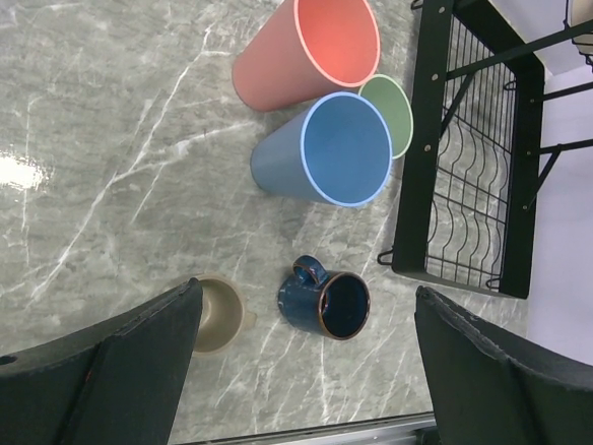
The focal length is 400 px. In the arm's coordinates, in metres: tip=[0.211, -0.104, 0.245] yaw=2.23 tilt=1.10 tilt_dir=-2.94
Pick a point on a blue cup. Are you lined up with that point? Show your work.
Blue cup: at (330, 155)
Where the gripper would land if lowered vertically: (135, 275)
Error right in the picture ≈ 0.142 m
Error up in the picture ≈ 0.110 m
Picture right, in the arm's axes = (cos(yaw), sin(yaw)) = (cos(2.23), sin(2.23)) = (-0.612, 0.790)
Picture up, in the arm's axes = (-sin(yaw), cos(yaw)) = (-0.790, -0.612)
Move = error right × picture right + error up × picture up = 0.142 × (-0.612, 0.790) + 0.110 × (-0.790, -0.612) = (-0.174, 0.045) m
New position = tip + move = (0.211, -0.104) + (-0.174, 0.045) = (0.037, -0.059) m
Distance to move = √((-0.174)² + 0.045²) = 0.180 m
Lined up (within 0.02 m)? 0.180 ≥ 0.02, so no
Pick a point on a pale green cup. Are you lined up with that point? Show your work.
Pale green cup: at (382, 90)
Where the gripper would land if lowered vertically: (135, 275)
Error right in the picture ≈ 0.194 m
Error up in the picture ≈ 0.180 m
Picture right, in the arm's axes = (cos(yaw), sin(yaw)) = (cos(2.23), sin(2.23)) = (-0.612, 0.790)
Picture up, in the arm's axes = (-sin(yaw), cos(yaw)) = (-0.790, -0.612)
Move = error right × picture right + error up × picture up = 0.194 × (-0.612, 0.790) + 0.180 × (-0.790, -0.612) = (-0.261, 0.043) m
New position = tip + move = (0.211, -0.104) + (-0.261, 0.043) = (-0.050, -0.061) m
Distance to move = √((-0.261)² + 0.043²) = 0.265 m
Lined up (within 0.02 m)? 0.265 ≥ 0.02, so no
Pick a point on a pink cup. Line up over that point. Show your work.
Pink cup: at (337, 39)
Where the gripper would land if lowered vertically: (135, 275)
Error right in the picture ≈ 0.131 m
Error up in the picture ≈ 0.207 m
Picture right, in the arm's axes = (cos(yaw), sin(yaw)) = (cos(2.23), sin(2.23)) = (-0.612, 0.790)
Picture up, in the arm's axes = (-sin(yaw), cos(yaw)) = (-0.790, -0.612)
Move = error right × picture right + error up × picture up = 0.131 × (-0.612, 0.790) + 0.207 × (-0.790, -0.612) = (-0.244, -0.023) m
New position = tip + move = (0.211, -0.104) + (-0.244, -0.023) = (-0.033, -0.127) m
Distance to move = √((-0.244)² + (-0.023)²) = 0.245 m
Lined up before moving (within 0.02 m)? 0.245 ≥ 0.02, so no
